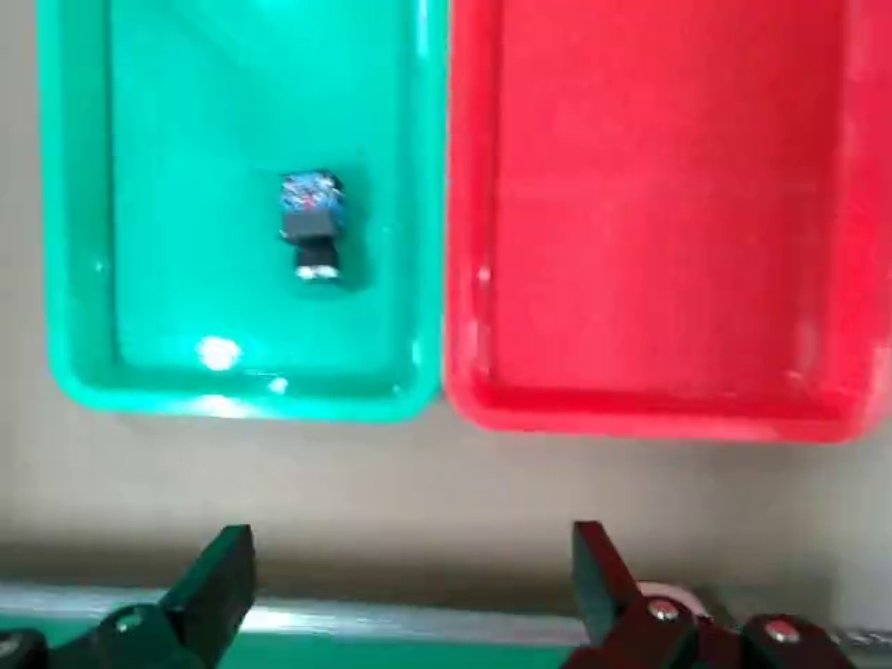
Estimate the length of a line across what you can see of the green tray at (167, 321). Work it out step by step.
Actual size ≈ 26.7 cm
Edge pixels: (43, 211), (443, 211)
Apparent size = 443 − 43 = 400 px
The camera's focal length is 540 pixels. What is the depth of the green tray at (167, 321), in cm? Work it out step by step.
Distance from the camera = focal length × actual size ÷ apparent size = 540 × 26.7 ÷ 400 = 36.0 cm
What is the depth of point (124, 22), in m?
0.366
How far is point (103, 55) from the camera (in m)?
0.369
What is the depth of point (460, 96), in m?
0.324
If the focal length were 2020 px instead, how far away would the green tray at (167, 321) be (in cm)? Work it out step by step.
Distance from the camera = focal length × actual size ÷ apparent size = 2020 × 26.7 ÷ 400 = 134.8 cm
